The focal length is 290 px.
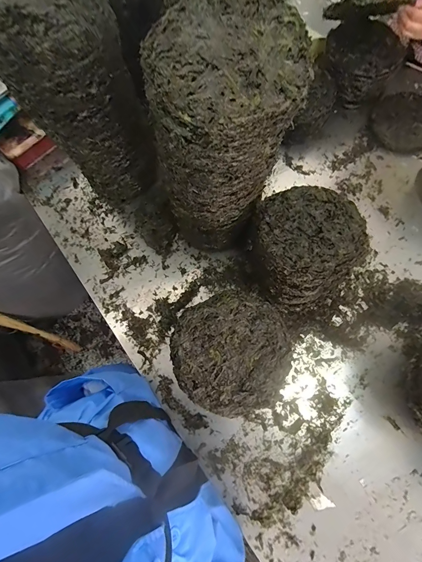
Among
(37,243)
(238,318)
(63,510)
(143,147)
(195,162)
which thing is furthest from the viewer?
(37,243)

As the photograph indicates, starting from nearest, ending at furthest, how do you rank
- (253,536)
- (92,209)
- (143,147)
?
1. (253,536)
2. (143,147)
3. (92,209)

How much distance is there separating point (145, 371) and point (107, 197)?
0.473 m

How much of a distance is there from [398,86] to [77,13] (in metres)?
0.888

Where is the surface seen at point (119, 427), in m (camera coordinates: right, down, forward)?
(-0.118, 0.192, 0.368)

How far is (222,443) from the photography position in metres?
0.588

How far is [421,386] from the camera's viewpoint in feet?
1.679

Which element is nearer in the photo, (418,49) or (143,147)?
(143,147)

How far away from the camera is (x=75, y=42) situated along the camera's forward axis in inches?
15.91

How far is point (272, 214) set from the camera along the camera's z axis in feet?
1.749

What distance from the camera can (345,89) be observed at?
0.784 meters

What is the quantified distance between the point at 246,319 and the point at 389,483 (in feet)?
1.473

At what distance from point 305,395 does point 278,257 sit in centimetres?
31.9

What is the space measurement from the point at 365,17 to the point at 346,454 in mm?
1066

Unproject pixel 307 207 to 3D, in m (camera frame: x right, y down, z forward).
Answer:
(0.184, -0.137, 0.539)

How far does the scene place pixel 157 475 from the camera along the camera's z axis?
357 millimetres

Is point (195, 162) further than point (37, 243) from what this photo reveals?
No

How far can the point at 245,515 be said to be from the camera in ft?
1.793

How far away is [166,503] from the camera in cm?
34.1

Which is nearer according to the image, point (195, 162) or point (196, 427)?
point (195, 162)

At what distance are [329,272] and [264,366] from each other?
0.638 ft

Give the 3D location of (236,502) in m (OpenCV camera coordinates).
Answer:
(0.052, 0.448, 0.555)

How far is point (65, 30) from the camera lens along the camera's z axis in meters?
0.397
